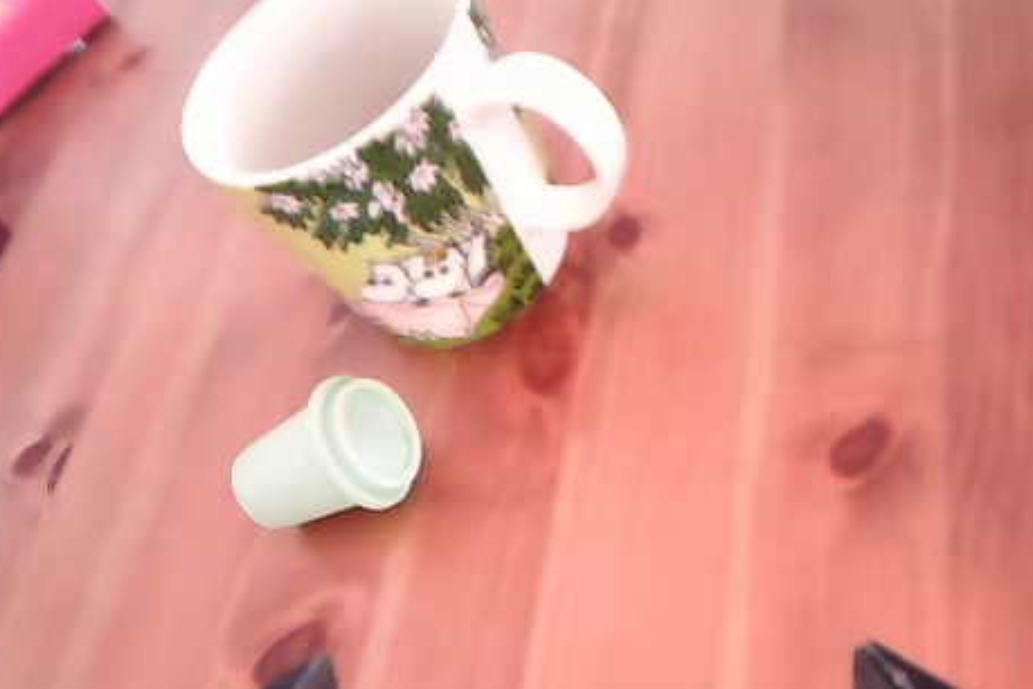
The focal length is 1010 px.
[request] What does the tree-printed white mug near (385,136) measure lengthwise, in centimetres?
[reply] I make the tree-printed white mug near (385,136) about 10.7 centimetres.
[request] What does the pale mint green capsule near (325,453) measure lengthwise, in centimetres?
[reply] I make the pale mint green capsule near (325,453) about 5.0 centimetres.
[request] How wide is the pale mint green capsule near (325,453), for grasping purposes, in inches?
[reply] roughly 1.3 inches
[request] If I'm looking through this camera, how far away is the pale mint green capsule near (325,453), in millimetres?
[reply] I'd say 256 millimetres.
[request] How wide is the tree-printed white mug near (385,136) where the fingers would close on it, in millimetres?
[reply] I'd put it at 72 millimetres.
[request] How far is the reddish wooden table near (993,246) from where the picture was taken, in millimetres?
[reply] It's 242 millimetres away.
